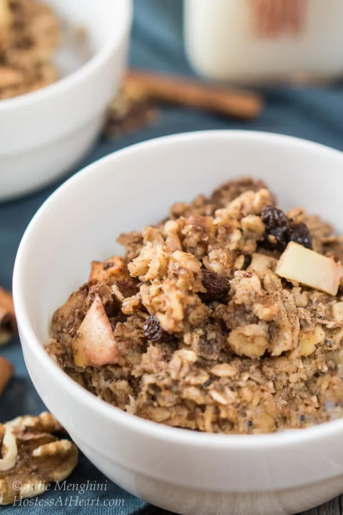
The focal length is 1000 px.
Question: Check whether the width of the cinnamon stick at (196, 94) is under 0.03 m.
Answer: yes

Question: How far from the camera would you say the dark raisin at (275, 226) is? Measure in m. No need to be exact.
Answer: 0.33 m

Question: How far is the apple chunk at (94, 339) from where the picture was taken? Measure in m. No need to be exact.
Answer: 0.30 m

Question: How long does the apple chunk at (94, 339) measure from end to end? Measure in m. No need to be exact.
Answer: 0.02 m

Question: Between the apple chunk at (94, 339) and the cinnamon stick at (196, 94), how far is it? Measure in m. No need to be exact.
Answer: 0.21 m

